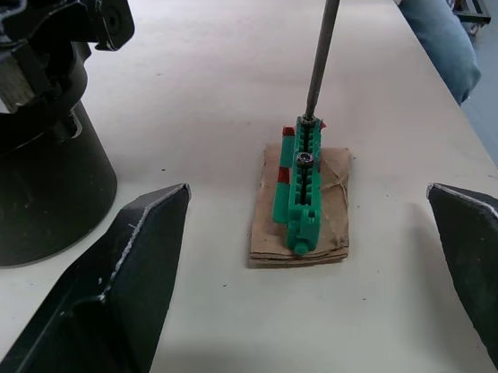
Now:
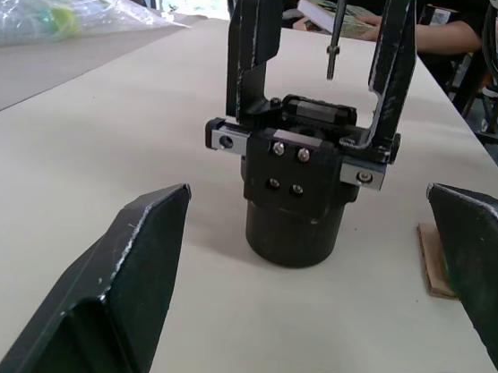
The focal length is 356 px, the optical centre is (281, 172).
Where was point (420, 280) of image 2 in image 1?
[248, 247]
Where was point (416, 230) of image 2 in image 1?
[268, 156]
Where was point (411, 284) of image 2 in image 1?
[230, 259]
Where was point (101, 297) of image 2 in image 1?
on the gripper
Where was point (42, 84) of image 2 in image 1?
out of view
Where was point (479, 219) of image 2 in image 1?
on the gripper
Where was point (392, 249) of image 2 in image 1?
[217, 197]
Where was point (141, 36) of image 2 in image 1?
out of view
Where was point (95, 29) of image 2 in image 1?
out of view
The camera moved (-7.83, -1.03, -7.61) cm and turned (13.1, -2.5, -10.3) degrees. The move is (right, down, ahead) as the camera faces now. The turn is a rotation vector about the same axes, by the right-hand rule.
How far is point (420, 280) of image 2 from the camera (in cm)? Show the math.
Same point in image 1: (248, 247)
Lens distortion: small
Without the rotation = (248, 247) rotated by (-13.1, 2.5, 10.3) degrees = (240, 331)
Disparity in x = 240 - 420 = -180 px
Pixels from centre = 240 - 281 = -41 px
Depth = (focal length × move right - pixels from centre × move ahead) / disparity = (356 × (-7.83) - (-41) × (-7.61)) / (-180) = (-2787.48 - 312.01) / (-180) = -3099.49 / (-180) = 17.2 cm
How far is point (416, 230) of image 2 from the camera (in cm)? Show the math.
Same point in image 1: (268, 156)
Lens distortion: small
Without the rotation = (268, 156) rotated by (-13.1, 2.5, 10.3) degrees = (279, 237)
Disparity in x = 279 - 416 = -137 px
Pixels from centre = 279 - 281 = -2 px
Depth = (focal length × move right - pixels from centre × move ahead) / disparity = (356 × (-7.83) - (-2) × (-7.61)) / (-137) = (-2787.48 - 15.22) / (-137) = -2802.7 / (-137) = 20.5 cm
